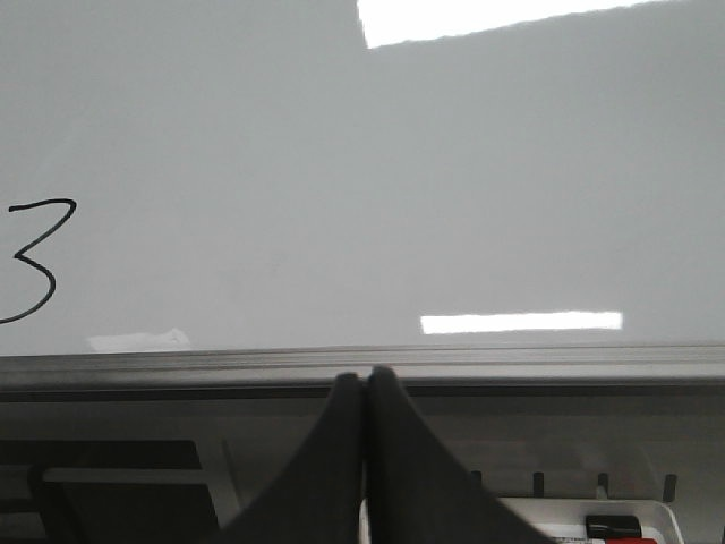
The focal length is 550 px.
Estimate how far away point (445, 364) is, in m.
0.293
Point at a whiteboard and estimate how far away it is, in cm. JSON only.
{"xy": [283, 184], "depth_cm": 32.5}
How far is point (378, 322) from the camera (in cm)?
30.4
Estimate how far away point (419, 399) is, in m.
0.305
